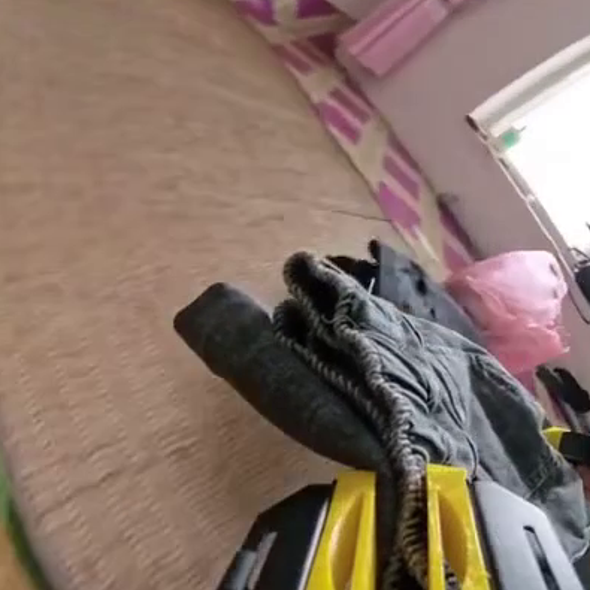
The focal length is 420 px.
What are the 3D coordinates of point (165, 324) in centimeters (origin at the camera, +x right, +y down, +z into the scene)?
(-15.2, 2.8, 50.1)

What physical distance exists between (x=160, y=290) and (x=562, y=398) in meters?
1.585

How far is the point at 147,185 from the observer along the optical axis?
25.24 inches

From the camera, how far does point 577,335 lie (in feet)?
5.034

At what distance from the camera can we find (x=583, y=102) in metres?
1.662

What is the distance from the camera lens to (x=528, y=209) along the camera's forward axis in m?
1.675

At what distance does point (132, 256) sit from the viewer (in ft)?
1.762

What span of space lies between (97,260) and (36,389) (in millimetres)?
183

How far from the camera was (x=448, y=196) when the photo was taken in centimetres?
187.6

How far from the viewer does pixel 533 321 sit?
1.124m

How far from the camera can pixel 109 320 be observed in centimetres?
45.6

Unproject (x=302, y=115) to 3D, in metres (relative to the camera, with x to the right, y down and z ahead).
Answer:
(0.000, -0.546, 1.293)

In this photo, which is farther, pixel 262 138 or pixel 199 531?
pixel 262 138

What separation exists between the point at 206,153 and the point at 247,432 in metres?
0.550

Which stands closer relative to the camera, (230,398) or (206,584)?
(206,584)

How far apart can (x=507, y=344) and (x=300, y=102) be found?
994 millimetres

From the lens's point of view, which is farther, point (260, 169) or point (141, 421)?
point (260, 169)

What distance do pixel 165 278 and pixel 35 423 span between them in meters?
0.251

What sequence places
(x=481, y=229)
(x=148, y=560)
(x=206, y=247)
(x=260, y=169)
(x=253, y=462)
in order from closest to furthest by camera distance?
(x=148, y=560) < (x=253, y=462) < (x=206, y=247) < (x=260, y=169) < (x=481, y=229)

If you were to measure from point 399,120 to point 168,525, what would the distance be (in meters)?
2.073

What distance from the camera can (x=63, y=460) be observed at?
32.9 centimetres

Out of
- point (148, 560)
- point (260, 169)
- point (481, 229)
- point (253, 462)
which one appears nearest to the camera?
point (148, 560)

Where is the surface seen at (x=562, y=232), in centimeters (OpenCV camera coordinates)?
(115.2, -36.6, 169.7)
